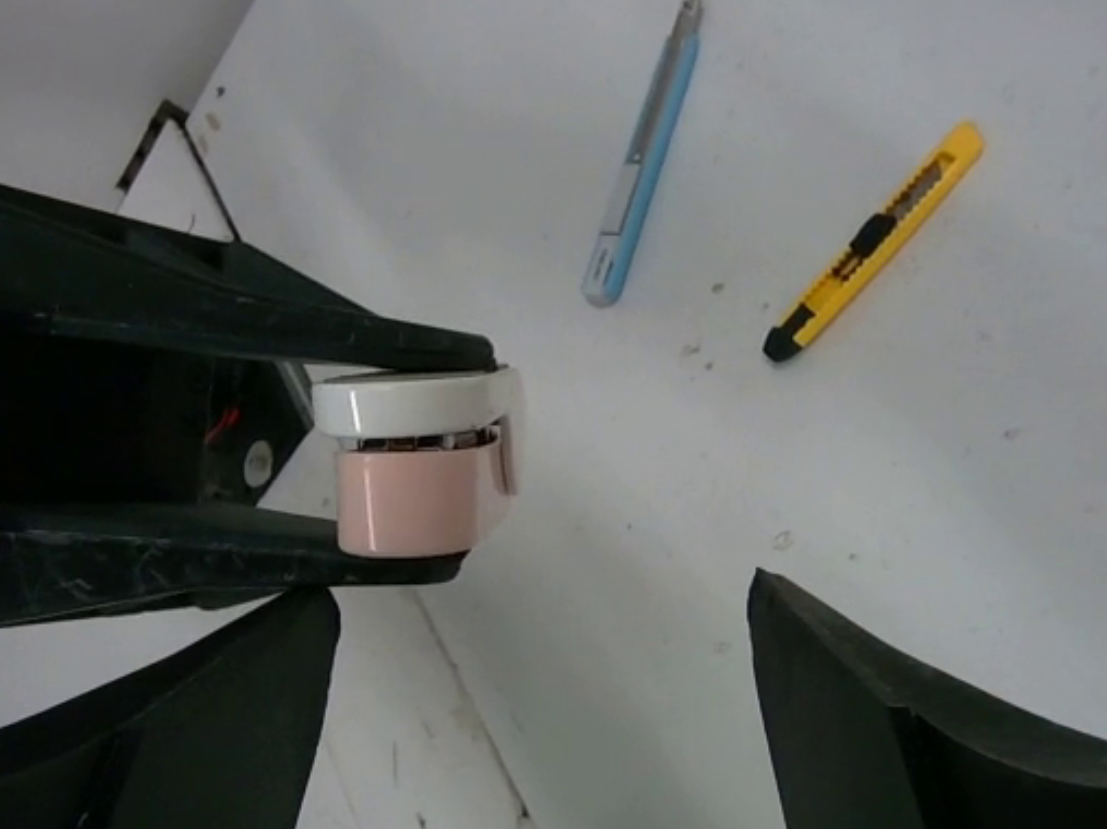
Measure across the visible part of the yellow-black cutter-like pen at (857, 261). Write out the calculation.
True size ≈ 10.2 cm
Opposite edges: (770, 356), (980, 131)
Apparent size = sqrt((980 - 770)^2 + (356 - 131)^2) = 308 px
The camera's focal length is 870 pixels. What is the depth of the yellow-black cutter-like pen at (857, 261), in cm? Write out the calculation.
Depth = focal length * true size / apparent size = 870 * 10.2 / 308 = 28.8 cm
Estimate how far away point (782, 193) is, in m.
0.339
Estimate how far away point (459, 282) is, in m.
0.454
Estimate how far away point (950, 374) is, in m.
0.286
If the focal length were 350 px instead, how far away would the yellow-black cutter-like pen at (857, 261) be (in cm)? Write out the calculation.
Depth = focal length * true size / apparent size = 350 * 10.2 / 308 = 11.6 cm
